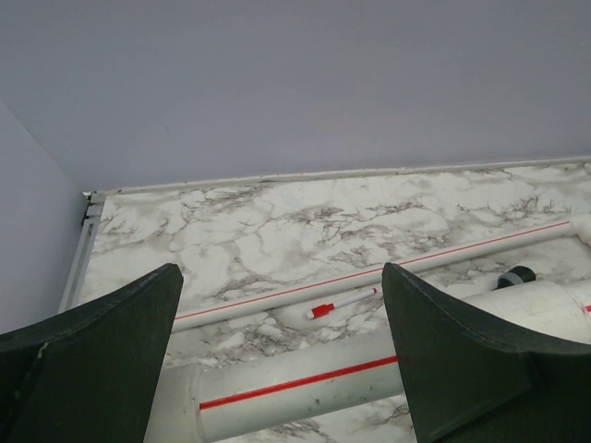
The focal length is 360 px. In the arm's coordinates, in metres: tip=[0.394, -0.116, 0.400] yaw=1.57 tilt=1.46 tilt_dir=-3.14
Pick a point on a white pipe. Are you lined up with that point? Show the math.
White pipe: pixel (233, 309)
Where the gripper would land if lowered straight down: (297, 402)
Gap right in the image: about -0.096 m
Gap up in the image: about 0.124 m
Image right, in the arm's axes = (cos(yaw), sin(yaw)) = (cos(1.57), sin(1.57)) = (0.001, 1.000)
Image up, in the arm's axes = (-sin(yaw), cos(yaw)) = (-1.000, 0.001)
Move = gap right * image right + gap up * image up = -0.096 * (0.001, 1.000) + 0.124 * (-1.000, 0.001) = (-0.124, -0.096) m
Target = tip + move = (0.394, -0.116) + (-0.124, -0.096) = (0.270, -0.212) m
Length of the move = sqrt((-0.124)^2 + (-0.096)^2) = 0.157 m
Lined up (within 0.02 m)? 0.157 >= 0.02, so no
